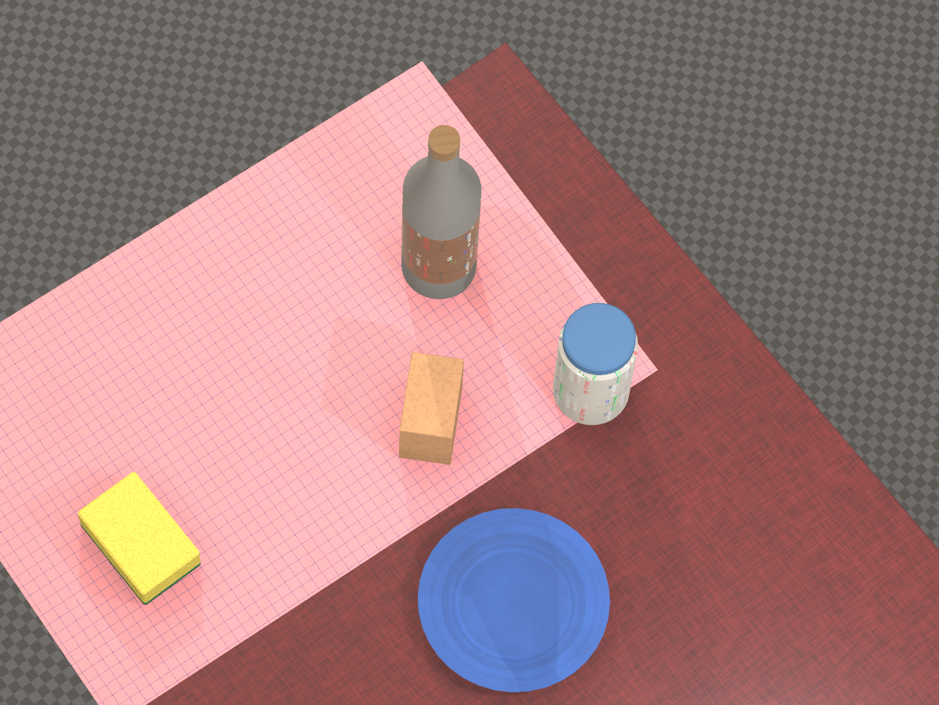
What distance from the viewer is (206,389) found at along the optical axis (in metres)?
3.60

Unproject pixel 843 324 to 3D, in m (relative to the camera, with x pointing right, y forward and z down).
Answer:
(0.447, 4.325, -0.033)

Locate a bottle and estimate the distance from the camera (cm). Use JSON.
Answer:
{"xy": [440, 218], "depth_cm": 346.4}

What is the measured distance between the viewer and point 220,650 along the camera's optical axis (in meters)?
3.50

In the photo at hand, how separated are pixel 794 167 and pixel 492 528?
1014 mm

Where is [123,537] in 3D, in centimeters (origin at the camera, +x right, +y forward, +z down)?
(-33.5, 350.5, 17.9)

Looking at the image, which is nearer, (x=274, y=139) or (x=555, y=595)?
(x=555, y=595)

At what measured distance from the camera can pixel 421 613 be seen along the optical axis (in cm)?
350.5

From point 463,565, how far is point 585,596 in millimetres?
123

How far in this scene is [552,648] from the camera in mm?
3507

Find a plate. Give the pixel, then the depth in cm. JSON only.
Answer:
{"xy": [513, 600], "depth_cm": 352.7}

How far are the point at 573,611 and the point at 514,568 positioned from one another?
73mm

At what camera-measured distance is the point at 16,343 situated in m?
3.62

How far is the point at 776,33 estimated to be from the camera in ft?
14.64

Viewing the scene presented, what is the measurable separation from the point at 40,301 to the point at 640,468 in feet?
2.05

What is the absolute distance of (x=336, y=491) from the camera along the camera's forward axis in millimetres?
3567

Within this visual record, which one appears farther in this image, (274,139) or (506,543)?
(274,139)

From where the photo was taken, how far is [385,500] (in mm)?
3564
